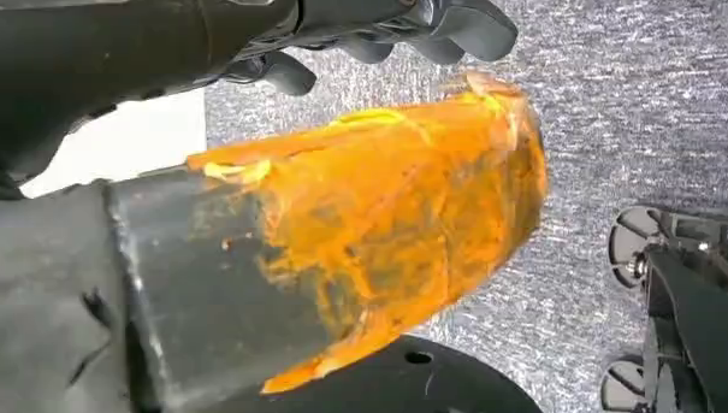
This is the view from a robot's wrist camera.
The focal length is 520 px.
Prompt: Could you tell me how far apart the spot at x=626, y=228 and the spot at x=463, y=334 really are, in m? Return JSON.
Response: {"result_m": 0.294}

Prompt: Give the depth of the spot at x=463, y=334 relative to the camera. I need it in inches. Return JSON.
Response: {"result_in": 29.1}

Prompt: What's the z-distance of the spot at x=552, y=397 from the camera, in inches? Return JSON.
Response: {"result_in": 25.5}

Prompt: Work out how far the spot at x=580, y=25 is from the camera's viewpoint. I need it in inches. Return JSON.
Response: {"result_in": 21.3}

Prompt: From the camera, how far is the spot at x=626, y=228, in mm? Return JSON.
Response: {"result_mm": 532}

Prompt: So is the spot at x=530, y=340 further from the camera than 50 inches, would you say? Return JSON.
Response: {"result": false}

